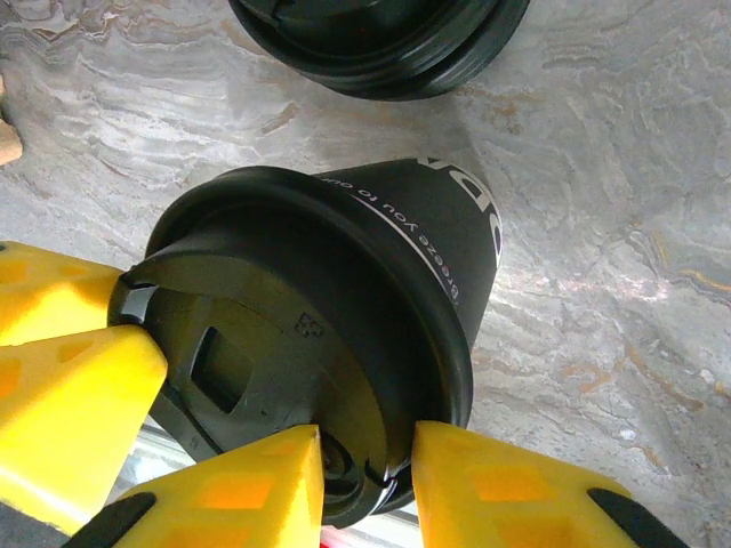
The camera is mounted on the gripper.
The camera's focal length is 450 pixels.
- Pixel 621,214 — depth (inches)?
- around 6.2 in
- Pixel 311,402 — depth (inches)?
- around 3.5 in
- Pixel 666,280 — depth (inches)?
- around 6.3 in
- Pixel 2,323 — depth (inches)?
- around 4.2 in
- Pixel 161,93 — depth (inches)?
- around 9.3 in
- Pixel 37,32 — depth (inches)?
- around 10.3 in
